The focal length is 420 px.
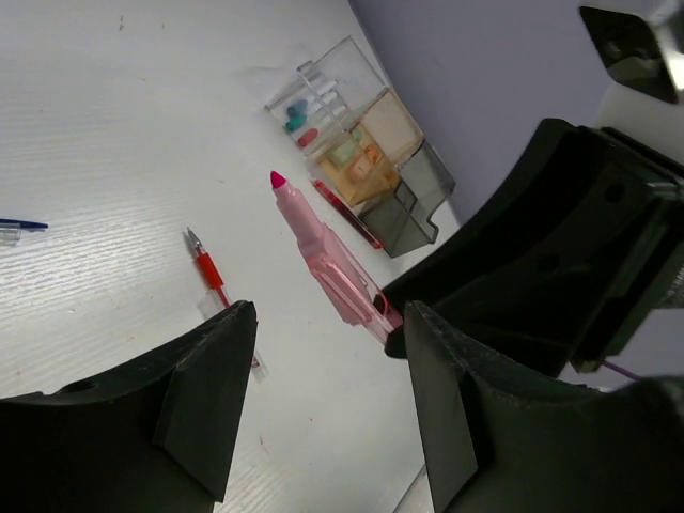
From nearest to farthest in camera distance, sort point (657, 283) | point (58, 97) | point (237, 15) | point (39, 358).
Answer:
point (657, 283)
point (39, 358)
point (58, 97)
point (237, 15)

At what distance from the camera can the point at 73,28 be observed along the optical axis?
326mm

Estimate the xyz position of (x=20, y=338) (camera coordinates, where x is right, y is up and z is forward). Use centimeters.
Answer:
(-18.5, -4.3, 23.6)

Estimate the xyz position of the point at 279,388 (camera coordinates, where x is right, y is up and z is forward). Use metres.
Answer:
(-0.055, -0.105, 0.348)

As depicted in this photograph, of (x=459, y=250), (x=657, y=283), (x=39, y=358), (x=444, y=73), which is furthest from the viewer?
(x=444, y=73)

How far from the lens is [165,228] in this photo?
1.061 feet

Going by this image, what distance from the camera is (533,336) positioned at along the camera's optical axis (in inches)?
7.11

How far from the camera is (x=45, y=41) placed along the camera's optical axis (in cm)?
30.6

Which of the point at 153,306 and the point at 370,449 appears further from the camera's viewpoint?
the point at 370,449

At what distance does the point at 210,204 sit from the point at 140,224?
2.62 inches

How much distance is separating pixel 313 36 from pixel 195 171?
0.340 meters

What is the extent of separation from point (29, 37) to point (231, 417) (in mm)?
337

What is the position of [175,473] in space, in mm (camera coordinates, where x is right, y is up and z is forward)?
(-33, -41, 81)

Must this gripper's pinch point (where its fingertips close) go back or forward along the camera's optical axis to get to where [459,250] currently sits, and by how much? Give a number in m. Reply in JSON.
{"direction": "forward", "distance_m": 0.045}

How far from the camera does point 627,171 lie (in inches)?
5.60

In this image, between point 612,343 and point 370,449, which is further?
point 370,449

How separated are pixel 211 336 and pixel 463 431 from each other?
0.064 metres

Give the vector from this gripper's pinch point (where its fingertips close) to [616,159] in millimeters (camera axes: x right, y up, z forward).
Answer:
(106, 54, 4)

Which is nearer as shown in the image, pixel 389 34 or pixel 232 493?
pixel 232 493

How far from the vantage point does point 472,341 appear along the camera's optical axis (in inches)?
4.00

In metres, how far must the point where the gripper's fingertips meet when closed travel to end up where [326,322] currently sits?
0.268

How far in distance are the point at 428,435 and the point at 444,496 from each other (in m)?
0.019

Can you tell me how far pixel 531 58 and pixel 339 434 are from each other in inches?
23.89

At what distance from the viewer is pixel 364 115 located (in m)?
0.530

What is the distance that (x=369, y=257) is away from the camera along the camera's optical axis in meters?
0.500

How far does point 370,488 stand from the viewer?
38.0 centimetres

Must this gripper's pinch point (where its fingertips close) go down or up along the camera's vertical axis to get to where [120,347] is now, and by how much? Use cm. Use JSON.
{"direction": "down", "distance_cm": 4.0}
